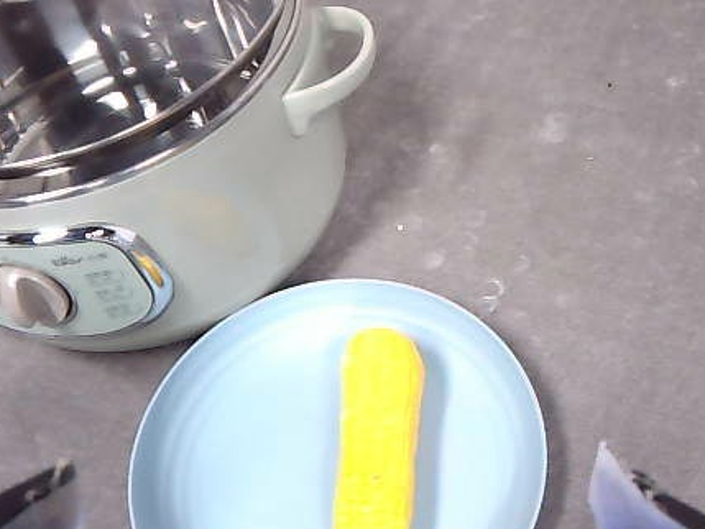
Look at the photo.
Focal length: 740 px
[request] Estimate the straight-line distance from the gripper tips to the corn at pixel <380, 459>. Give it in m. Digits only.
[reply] 0.198
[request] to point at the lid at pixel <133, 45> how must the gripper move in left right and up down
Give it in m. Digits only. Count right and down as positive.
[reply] -0.136, -0.076
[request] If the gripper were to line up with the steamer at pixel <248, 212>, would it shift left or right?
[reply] left
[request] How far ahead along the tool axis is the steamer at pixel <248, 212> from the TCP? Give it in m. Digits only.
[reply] 0.252
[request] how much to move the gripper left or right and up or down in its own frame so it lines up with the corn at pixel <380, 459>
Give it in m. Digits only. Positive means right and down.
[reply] 0.017, 0.097
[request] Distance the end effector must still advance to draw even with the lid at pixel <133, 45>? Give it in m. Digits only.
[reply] 0.409
